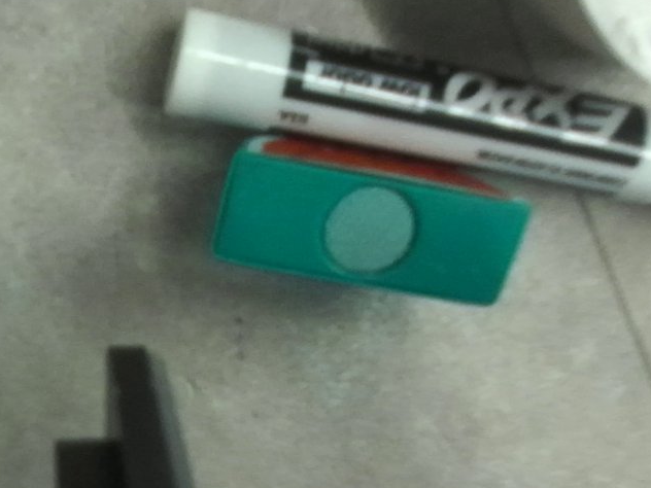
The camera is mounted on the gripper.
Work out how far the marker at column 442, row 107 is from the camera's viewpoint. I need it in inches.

8.0

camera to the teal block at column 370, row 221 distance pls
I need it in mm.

199

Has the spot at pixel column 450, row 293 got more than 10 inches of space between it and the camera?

no

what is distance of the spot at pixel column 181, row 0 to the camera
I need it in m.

0.207

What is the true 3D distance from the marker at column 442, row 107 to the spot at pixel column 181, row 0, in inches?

2.0

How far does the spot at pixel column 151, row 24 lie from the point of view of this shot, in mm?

208

